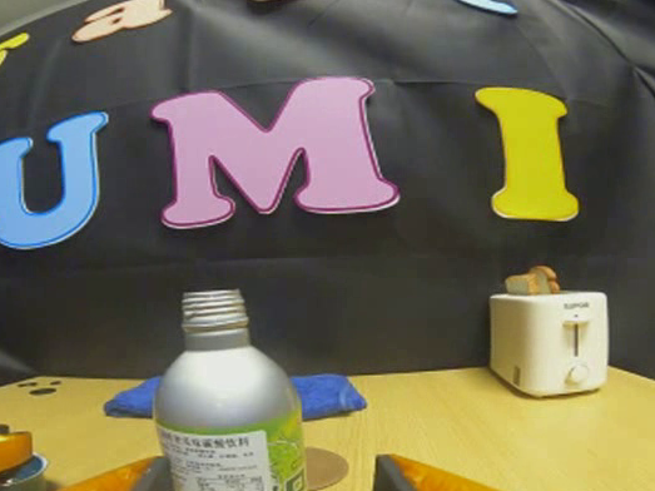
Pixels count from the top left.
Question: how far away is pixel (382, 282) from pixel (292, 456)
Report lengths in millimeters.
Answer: 491 mm

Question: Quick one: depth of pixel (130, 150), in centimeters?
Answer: 63.6 cm

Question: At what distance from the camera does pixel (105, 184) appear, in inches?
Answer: 25.0 in

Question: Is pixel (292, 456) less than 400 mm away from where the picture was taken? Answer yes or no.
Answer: Yes

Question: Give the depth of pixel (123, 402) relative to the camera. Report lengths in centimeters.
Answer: 47.7 cm

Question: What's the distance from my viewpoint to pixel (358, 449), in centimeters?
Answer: 35.5 cm

